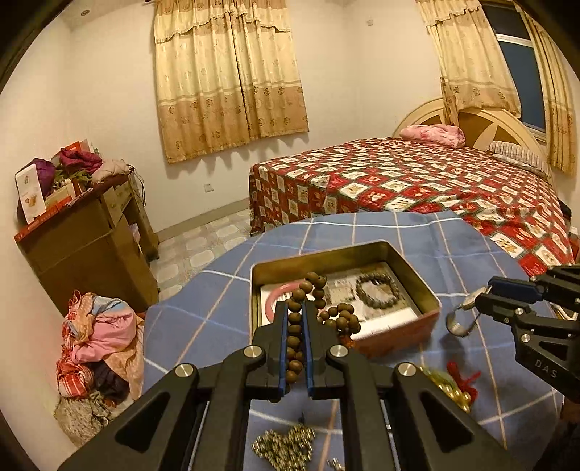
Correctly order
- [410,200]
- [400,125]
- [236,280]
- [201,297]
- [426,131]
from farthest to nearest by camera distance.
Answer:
[400,125] → [426,131] → [410,200] → [236,280] → [201,297]

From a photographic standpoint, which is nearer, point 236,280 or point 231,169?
point 236,280

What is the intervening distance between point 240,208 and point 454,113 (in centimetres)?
246.6

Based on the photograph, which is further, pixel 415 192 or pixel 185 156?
pixel 185 156

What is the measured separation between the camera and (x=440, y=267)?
300mm

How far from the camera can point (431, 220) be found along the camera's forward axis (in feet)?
1.255

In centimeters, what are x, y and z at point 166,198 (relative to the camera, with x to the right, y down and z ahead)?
(-120.4, -49.4, 184.9)

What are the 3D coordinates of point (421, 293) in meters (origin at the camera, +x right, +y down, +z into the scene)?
(0.153, 0.052, 0.231)

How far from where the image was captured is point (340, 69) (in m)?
2.063

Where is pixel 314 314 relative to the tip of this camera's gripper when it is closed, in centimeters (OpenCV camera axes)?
(1.0, -0.4, -2.9)

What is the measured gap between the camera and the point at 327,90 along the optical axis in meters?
2.137

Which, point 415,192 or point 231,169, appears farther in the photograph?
point 231,169

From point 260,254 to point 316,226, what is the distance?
0.133 metres

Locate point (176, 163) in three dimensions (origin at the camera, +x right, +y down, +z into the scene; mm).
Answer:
(-1076, -804, 1761)

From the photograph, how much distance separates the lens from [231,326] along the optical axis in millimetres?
264

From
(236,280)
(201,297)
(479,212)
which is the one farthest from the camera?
(479,212)

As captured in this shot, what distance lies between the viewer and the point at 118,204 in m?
0.918

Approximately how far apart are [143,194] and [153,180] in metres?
0.164

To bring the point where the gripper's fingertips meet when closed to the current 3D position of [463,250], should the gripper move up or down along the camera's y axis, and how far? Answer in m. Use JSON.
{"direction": "up", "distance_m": 0.033}

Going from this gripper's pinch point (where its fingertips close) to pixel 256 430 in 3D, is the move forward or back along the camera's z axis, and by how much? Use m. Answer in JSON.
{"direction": "forward", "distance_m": 0.020}

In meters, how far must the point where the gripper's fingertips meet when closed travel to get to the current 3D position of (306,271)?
0.192

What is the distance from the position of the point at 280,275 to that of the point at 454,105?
2.386 metres

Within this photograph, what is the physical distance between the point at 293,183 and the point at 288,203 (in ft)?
0.473

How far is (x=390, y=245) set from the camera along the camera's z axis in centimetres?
29.5

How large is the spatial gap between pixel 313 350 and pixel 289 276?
24.6cm

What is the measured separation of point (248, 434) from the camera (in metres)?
0.148

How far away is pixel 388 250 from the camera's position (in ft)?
1.003
